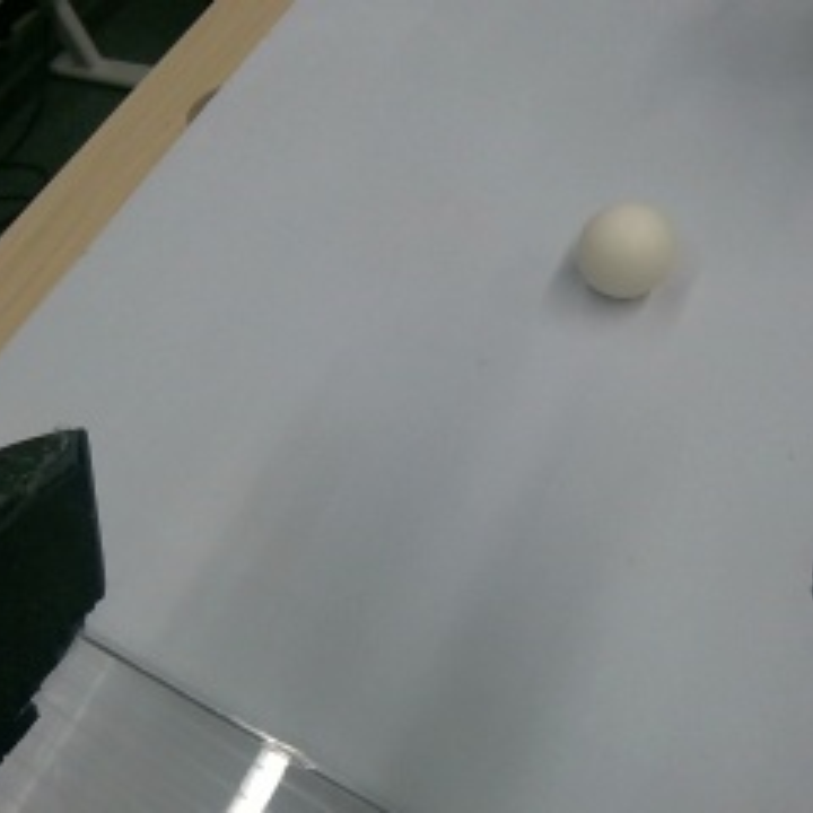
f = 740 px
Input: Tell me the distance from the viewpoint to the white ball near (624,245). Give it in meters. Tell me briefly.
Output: Measured from the camera, the white ball near (624,245) is 0.301 m away.
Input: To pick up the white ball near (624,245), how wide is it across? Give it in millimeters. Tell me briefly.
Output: The breadth of the white ball near (624,245) is about 40 mm.
